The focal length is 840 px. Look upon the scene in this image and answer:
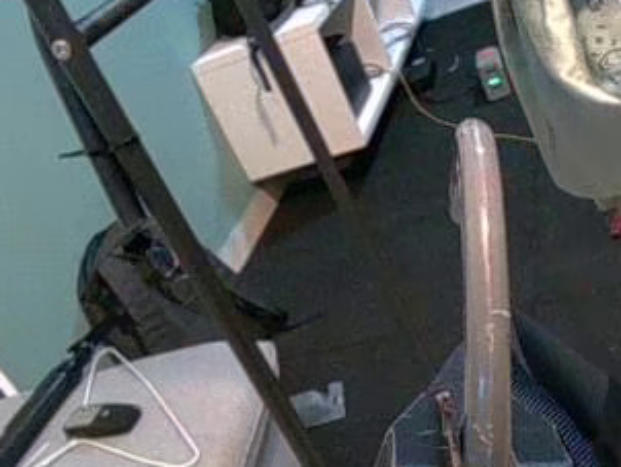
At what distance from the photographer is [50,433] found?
1.13 meters

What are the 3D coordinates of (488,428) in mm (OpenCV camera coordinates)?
(17, 19, 78)

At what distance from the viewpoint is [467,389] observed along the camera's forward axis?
0.08 metres

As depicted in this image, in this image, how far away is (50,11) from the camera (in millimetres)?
517

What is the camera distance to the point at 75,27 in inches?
20.95

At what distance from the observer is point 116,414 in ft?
3.48

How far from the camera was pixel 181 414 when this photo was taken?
1.04 meters

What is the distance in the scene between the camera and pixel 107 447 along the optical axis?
1.04m

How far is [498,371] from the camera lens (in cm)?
7.9

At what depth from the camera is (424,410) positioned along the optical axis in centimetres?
8.9
